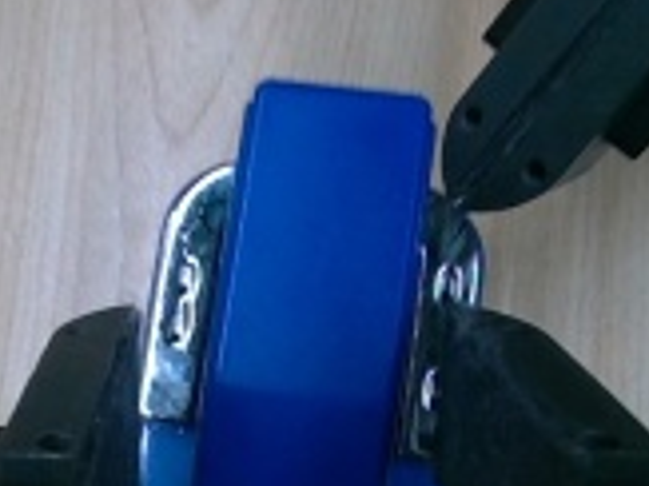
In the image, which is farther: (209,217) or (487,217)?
(487,217)

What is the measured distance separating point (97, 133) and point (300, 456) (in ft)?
0.323

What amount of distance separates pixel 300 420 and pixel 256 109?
0.035 metres

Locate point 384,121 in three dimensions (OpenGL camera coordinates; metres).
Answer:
(0.006, 0.013, -0.099)

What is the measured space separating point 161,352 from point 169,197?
0.067 metres

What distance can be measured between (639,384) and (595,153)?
5.5 cm

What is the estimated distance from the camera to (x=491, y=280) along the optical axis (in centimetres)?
16.4

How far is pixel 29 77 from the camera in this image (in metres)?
0.171

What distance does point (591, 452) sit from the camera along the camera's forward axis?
6.6 cm

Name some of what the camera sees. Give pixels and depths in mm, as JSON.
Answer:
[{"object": "stapler", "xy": [316, 448], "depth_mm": 91}]

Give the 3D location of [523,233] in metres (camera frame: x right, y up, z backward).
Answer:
(0.036, 0.001, -0.166)

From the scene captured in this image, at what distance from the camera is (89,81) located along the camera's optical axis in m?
0.171

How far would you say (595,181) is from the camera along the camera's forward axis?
6.68 inches

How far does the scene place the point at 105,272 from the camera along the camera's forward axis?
0.161m

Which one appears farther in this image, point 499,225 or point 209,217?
point 499,225

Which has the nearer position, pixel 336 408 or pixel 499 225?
pixel 336 408

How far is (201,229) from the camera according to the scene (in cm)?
10.7

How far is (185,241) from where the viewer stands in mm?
107
